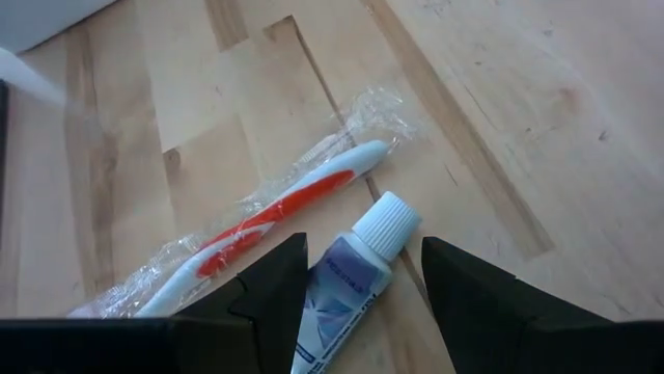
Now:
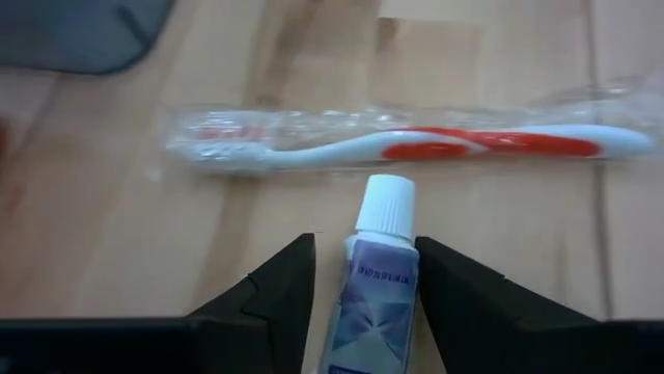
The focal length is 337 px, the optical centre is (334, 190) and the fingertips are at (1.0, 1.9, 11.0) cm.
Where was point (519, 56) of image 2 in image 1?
[273, 122]
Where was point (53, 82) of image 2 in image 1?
out of view
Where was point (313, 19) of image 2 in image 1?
[114, 186]
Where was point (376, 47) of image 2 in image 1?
[168, 180]
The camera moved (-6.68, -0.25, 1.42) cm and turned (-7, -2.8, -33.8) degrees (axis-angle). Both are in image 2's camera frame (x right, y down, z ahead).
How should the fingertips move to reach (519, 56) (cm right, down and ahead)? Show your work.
Same point in image 1: (273, 122)
Lens distortion: small
Corrected for the turn = (273, 122) rotated by (7, 2.8, 33.8) degrees = (349, 62)
Shift in x = 349 - 519 = -170 px
Pixels from centre = 349 - 334 = 15 px
Depth = (focal length · move right - pixels from centre · move ahead) / shift = (337 · (-6.68) - 15 · 1.42) / (-170) = (-2251.16 - 21.3) / (-170) = -2272.46 / (-170) = 13.4 cm
Right of the camera = (x - centre x) · depth / focal length = (519 - 334) · 13.4 / 337 = 7.4 cm
Down from the camera = (y - centre y) · depth / focal length = (56 - 190) · 13.4 / 337 = -5.3 cm
From the fingertips = (right, down, depth) - fingertips = (7.4, -5.3, 13.4) - (1.0, 1.9, 11.0) = (6.4, -7.2, 2.4) cm
Is that point where the fingertips would close? no
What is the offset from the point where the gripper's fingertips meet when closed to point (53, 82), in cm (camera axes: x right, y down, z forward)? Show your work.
Same point in image 1: out of view, so can't triangulate
Depth by eye ≈ 15.6 cm
Right of the camera ≈ -13.2 cm
Down from the camera ≈ -5.0 cm
From the fingertips = (right, down, depth) - fingertips = (-13.2, -5.0, 15.6) - (1.0, 1.9, 11.0) = (-14.2, -6.9, 4.6) cm
Is that point where the fingertips would close? no
